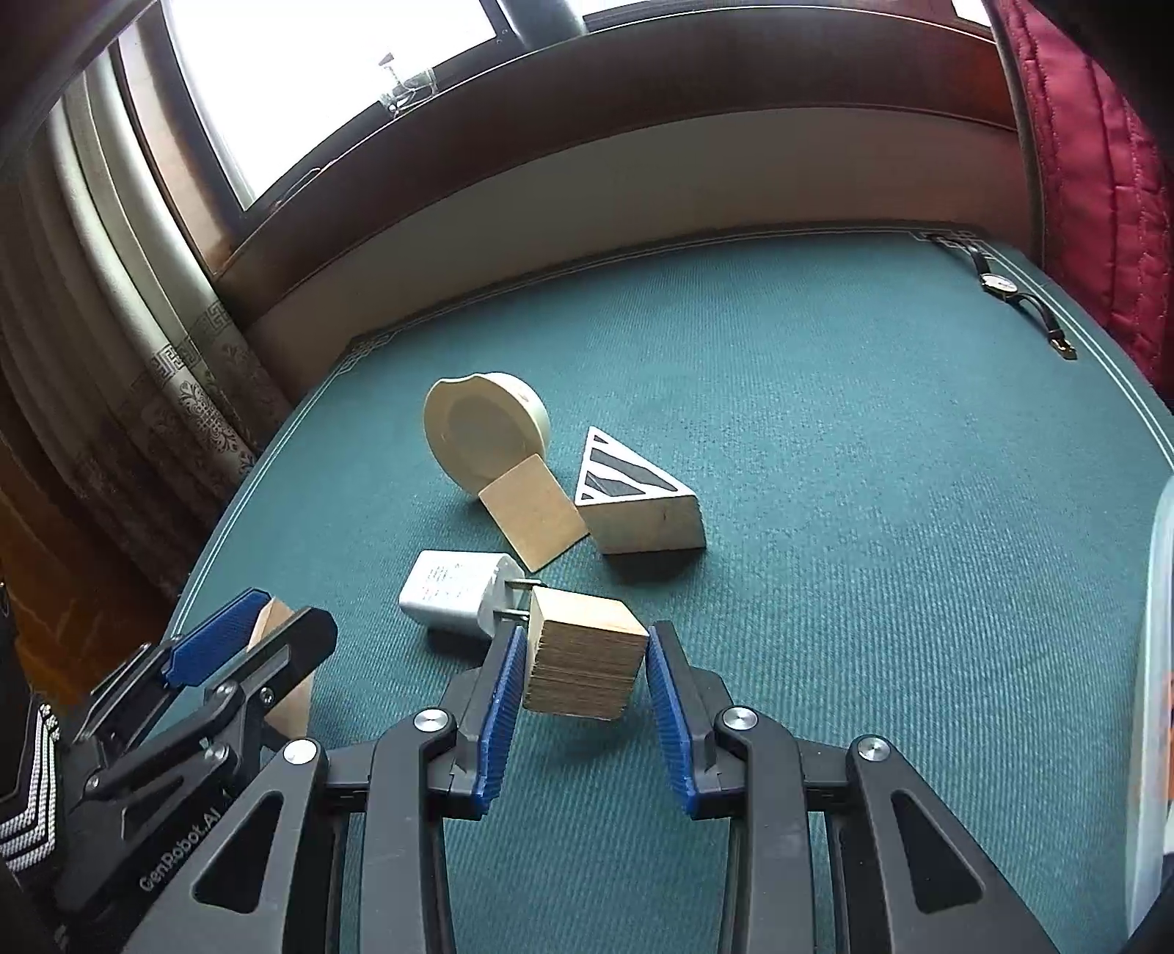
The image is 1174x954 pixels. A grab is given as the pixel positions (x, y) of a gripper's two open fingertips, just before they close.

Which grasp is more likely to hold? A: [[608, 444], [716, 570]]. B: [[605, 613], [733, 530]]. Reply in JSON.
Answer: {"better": "A", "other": "slips"}

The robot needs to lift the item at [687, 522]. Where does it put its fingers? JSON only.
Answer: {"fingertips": [[547, 556], [711, 476]]}

